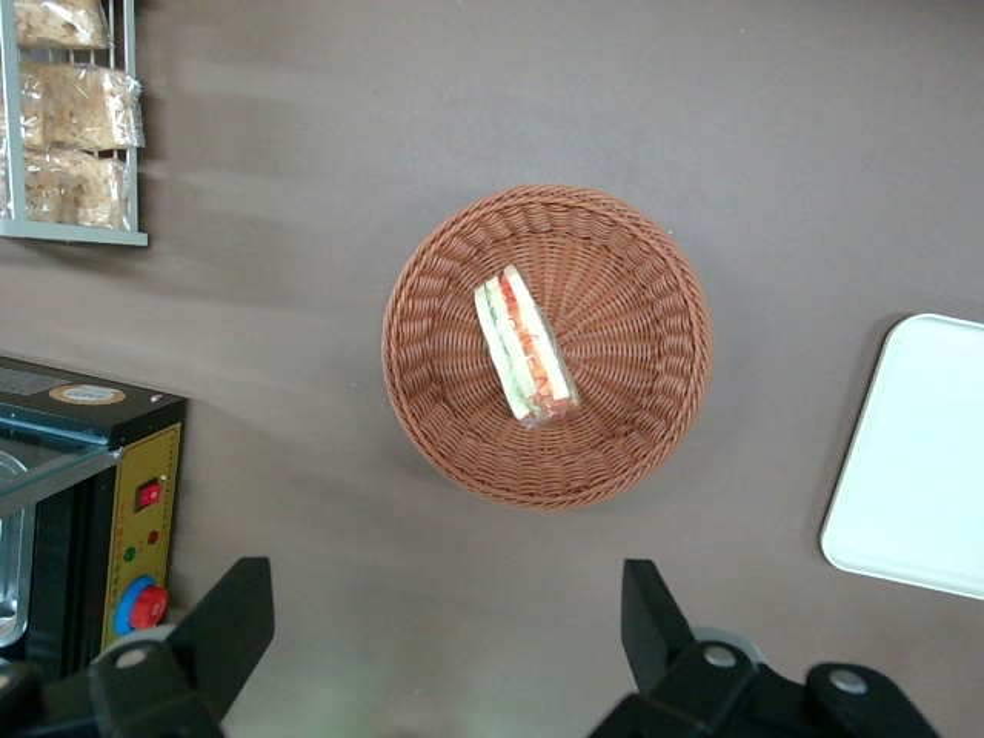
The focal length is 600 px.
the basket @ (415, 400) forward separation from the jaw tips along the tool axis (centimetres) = 40.2
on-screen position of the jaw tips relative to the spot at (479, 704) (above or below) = above
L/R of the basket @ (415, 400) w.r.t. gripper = left
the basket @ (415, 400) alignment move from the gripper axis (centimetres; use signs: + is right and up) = [-6.2, -3.7]
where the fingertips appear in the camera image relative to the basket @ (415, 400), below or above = below
